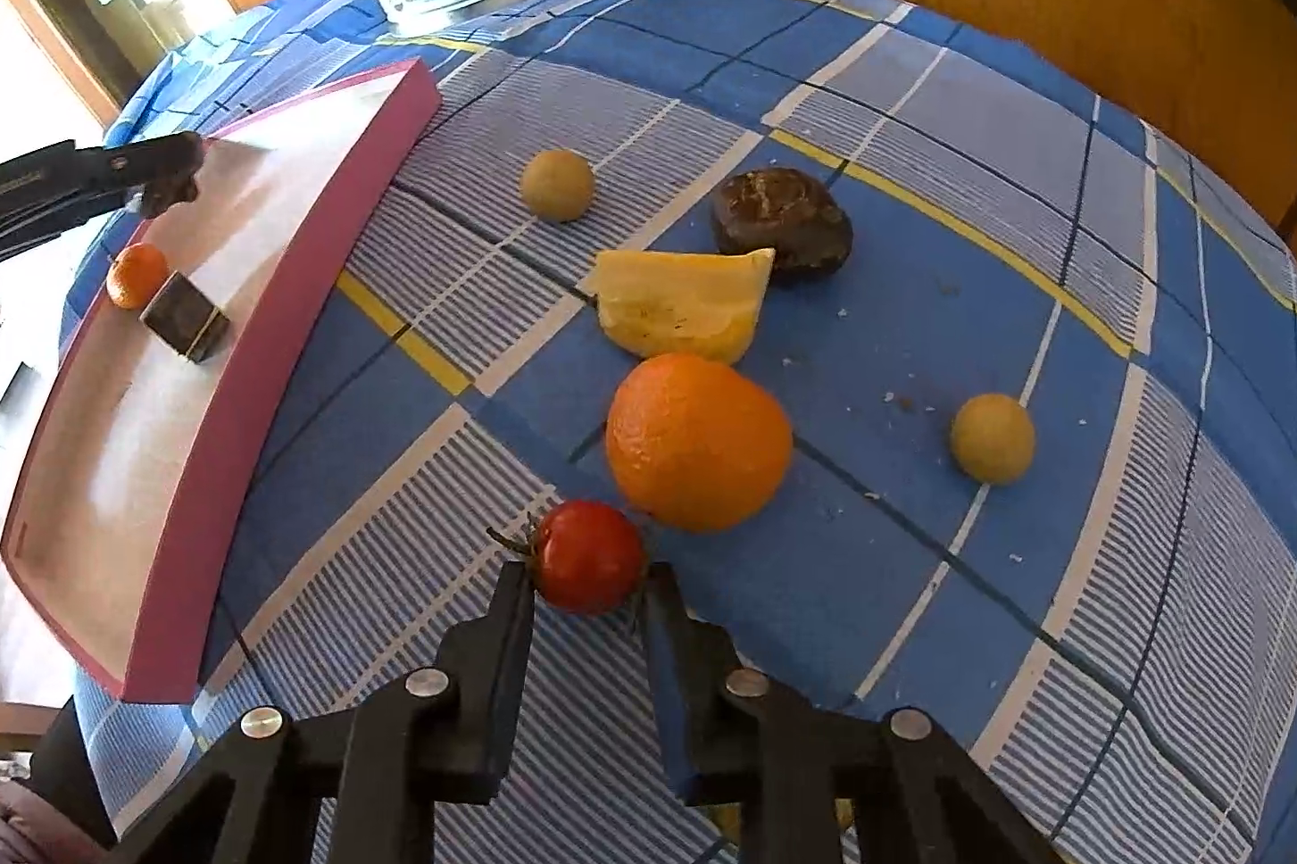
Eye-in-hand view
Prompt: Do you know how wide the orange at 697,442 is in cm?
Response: Approx. 4.0 centimeters.

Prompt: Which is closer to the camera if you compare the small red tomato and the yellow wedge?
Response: The small red tomato.

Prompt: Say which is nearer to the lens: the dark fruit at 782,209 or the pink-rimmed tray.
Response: The dark fruit.

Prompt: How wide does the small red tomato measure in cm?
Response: Approx. 2.5 centimeters.

